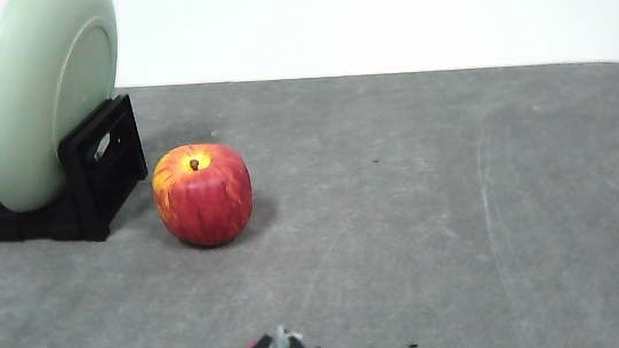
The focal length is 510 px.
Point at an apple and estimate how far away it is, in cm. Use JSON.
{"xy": [200, 181], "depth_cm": 34.7}
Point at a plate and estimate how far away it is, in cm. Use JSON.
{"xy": [53, 59], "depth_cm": 32.7}
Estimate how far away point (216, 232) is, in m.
0.363
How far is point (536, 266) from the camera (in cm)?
33.6
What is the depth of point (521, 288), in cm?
32.0
